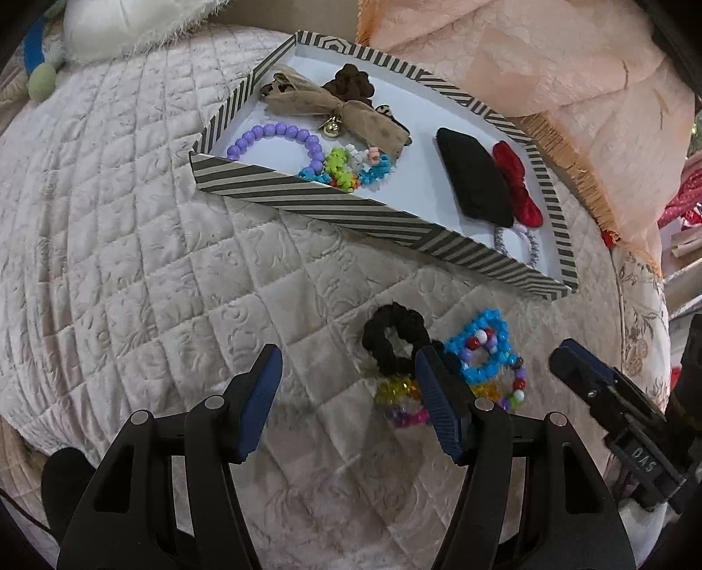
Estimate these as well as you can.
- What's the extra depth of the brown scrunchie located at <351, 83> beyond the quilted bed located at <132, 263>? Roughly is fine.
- about 7 cm
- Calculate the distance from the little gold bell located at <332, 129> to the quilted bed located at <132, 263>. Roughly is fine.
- about 17 cm
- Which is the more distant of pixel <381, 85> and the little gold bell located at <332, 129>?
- pixel <381, 85>
